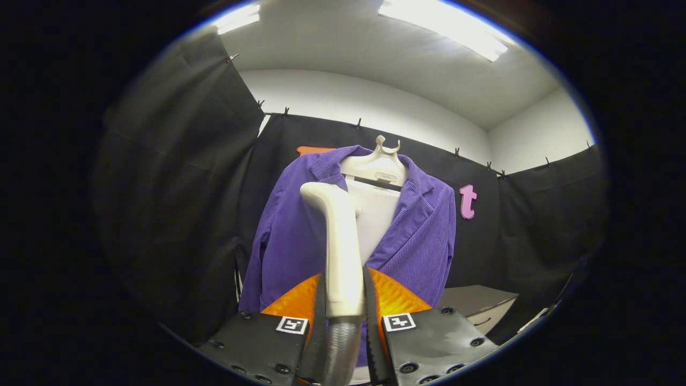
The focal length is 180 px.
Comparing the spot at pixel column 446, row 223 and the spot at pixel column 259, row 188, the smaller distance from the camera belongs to the spot at pixel column 446, row 223.
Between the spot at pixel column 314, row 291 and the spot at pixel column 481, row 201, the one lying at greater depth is the spot at pixel column 481, row 201.
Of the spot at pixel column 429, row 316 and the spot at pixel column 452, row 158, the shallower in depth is the spot at pixel column 429, row 316.
